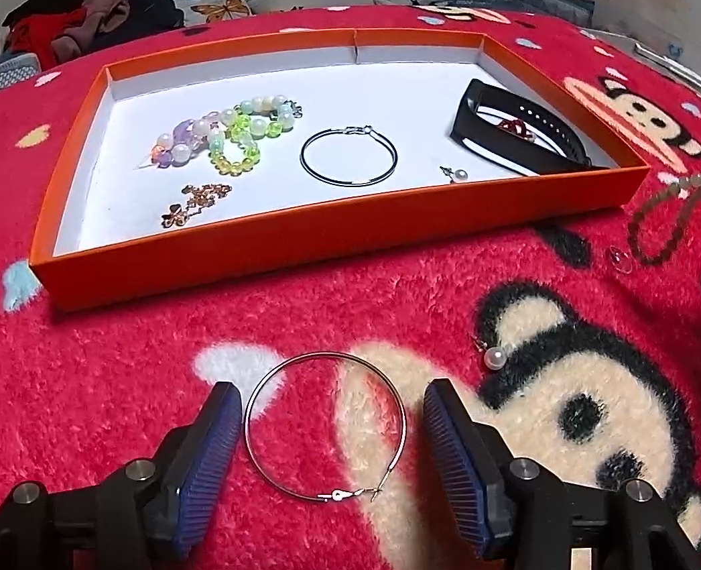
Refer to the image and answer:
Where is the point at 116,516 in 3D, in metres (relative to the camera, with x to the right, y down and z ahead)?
(-0.043, 0.044, 0.059)

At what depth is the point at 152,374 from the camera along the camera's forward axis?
0.13m

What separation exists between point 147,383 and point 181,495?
6.3 centimetres

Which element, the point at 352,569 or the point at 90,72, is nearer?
the point at 352,569

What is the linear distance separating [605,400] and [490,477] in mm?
83

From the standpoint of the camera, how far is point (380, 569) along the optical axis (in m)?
0.09

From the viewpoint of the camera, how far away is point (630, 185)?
7.30 inches

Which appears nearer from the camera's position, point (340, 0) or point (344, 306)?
point (344, 306)

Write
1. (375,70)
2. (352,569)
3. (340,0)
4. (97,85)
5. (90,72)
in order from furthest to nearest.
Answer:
(340,0), (90,72), (375,70), (97,85), (352,569)

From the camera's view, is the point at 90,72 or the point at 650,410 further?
the point at 90,72

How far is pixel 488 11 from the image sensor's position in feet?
1.51

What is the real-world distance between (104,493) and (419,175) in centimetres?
18.3

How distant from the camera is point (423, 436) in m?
0.12

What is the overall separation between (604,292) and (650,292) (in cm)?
3.3

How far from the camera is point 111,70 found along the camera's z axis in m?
0.22

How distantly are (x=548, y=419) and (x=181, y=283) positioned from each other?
139 millimetres

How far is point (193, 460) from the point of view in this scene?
0.264 feet

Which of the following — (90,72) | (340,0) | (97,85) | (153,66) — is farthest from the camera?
(340,0)

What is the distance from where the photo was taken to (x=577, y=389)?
0.13 m

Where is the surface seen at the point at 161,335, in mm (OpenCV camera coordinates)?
(-67, 18, 135)

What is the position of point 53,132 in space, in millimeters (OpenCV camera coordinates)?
(-213, -110, 225)

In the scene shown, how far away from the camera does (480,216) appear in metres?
0.17

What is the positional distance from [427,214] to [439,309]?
3.6 cm
